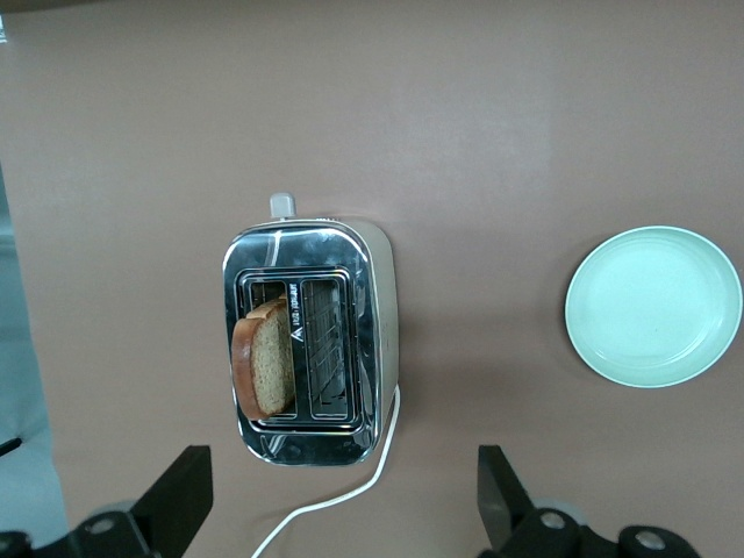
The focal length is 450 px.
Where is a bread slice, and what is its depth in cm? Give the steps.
Position in the image: (262, 343)
Edge pixels: (256, 308), (267, 417)
Size in pixels = sqrt((267 - 256)^2 + (417 - 308)^2) = 110 px
True size: about 10.2 cm
Depth = focal length * true size / size in pixels = 450 * 10.2 / 110 = 41.7 cm
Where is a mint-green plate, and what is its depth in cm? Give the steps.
Position in the image: (655, 297)
Edge pixels: (638, 229), (669, 384)
Size in pixels = sqrt((669 - 638)^2 + (384 - 229)^2) = 158 px
True size: about 19.7 cm
Depth = focal length * true size / size in pixels = 450 * 19.7 / 158 = 56.1 cm
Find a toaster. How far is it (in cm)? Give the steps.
Position in the image: (329, 266)
Edge pixels: (307, 219), (315, 464)
Size in pixels = sqrt((315 - 307)^2 + (464 - 219)^2) = 245 px
True size: about 24.4 cm
Depth = focal length * true size / size in pixels = 450 * 24.4 / 245 = 44.8 cm
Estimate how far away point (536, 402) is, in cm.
59.6
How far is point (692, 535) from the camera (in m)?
0.592
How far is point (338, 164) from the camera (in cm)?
58.8
